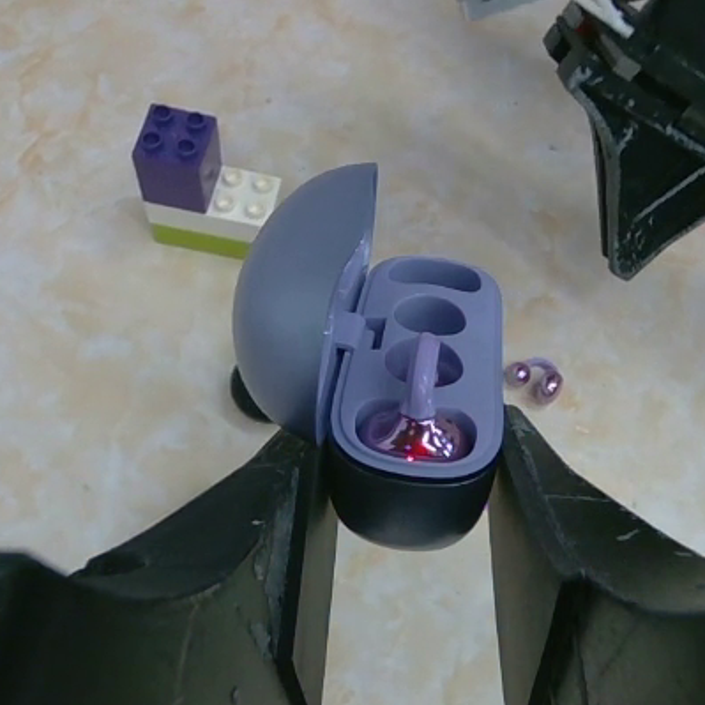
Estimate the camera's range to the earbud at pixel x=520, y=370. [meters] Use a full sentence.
The earbud at pixel x=520, y=370 lies at roughly 0.410 m from the camera.

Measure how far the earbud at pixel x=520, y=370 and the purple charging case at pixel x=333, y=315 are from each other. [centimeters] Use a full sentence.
The straight-line distance between the earbud at pixel x=520, y=370 and the purple charging case at pixel x=333, y=315 is 30.2 cm.

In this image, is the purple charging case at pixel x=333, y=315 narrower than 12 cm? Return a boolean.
True

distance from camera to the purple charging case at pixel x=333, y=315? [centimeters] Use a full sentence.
From where the picture was taken, the purple charging case at pixel x=333, y=315 is about 11.8 cm away.

